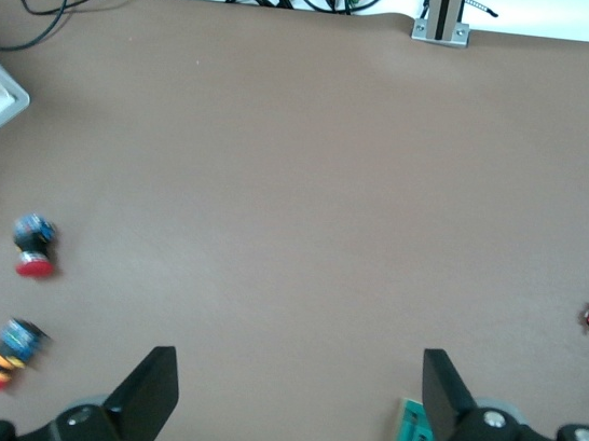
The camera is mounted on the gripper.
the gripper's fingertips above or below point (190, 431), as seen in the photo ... above
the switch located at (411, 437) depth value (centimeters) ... 39.1
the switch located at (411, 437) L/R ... right
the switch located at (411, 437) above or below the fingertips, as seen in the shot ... below
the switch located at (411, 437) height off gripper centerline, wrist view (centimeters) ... down 16.7
